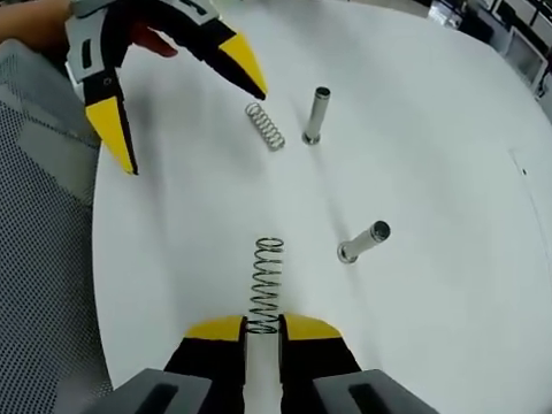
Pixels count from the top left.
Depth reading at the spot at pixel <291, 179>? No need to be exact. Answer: 20 cm
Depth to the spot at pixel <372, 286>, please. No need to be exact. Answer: 17 cm
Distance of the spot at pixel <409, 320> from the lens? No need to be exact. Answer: 16 cm
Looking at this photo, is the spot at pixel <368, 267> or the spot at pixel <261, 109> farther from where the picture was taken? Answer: the spot at pixel <261, 109>
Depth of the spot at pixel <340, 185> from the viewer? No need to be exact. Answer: 20 cm
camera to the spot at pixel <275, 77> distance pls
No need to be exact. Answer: 25 cm
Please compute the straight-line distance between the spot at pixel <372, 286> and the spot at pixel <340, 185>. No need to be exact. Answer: 9 cm
